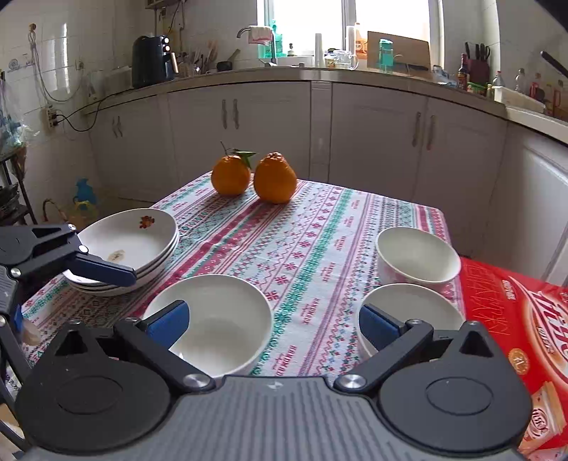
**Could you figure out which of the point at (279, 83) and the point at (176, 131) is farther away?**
the point at (176, 131)

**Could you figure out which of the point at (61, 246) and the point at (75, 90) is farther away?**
the point at (75, 90)

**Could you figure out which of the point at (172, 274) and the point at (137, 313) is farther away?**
the point at (172, 274)

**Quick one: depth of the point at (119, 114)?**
129.7 cm

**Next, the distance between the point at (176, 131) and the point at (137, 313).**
123.7 cm

